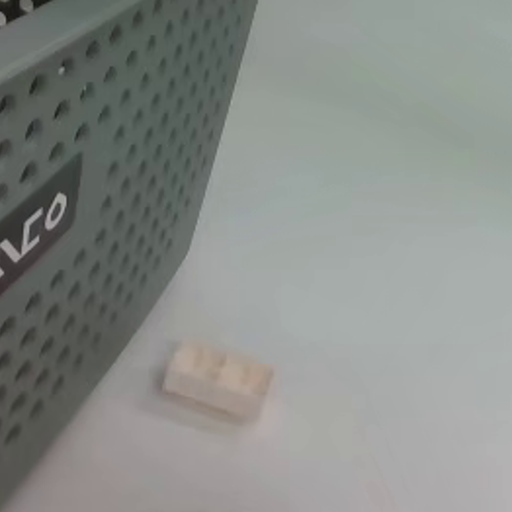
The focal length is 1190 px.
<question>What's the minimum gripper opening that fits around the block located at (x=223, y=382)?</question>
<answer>approximately 1.7cm</answer>
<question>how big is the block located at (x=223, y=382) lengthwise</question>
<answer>approximately 3.0cm</answer>
